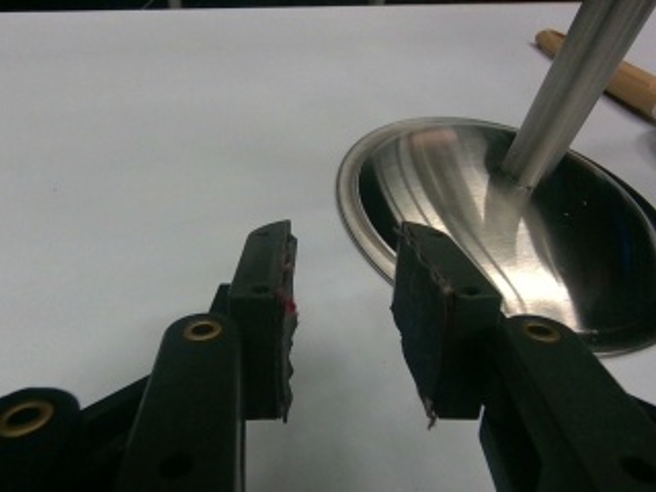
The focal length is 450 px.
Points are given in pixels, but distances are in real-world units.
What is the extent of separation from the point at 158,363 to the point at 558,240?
0.171 m

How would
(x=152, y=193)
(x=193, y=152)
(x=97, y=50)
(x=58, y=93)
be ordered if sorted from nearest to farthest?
(x=152, y=193)
(x=193, y=152)
(x=58, y=93)
(x=97, y=50)

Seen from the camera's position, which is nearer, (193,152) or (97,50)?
(193,152)

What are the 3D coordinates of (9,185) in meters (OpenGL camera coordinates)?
(-0.127, 0.024, -0.170)

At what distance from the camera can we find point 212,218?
0.568ft

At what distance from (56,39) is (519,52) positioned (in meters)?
0.321

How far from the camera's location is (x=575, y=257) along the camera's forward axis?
0.180 m

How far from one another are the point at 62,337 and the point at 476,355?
0.117 meters

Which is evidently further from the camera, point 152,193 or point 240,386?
point 152,193

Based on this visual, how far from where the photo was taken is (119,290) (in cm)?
14.4

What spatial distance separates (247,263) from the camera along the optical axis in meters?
0.086

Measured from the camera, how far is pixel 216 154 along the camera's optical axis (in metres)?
0.202

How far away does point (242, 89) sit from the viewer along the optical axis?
0.249 metres

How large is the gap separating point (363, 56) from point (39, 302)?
24.8 centimetres

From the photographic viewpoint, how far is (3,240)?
0.150 metres

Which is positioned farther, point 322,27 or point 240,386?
point 322,27

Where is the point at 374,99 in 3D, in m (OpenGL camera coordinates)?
(0.026, 0.085, -0.259)

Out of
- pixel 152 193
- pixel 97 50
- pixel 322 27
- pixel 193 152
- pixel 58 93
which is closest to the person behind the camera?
pixel 152 193

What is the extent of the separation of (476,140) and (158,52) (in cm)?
19.5

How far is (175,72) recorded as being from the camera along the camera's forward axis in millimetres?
251

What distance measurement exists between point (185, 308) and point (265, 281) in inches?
2.93

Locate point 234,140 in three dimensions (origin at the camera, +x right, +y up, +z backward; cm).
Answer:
(-4.5, 5.1, -21.3)

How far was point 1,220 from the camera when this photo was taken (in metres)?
0.157
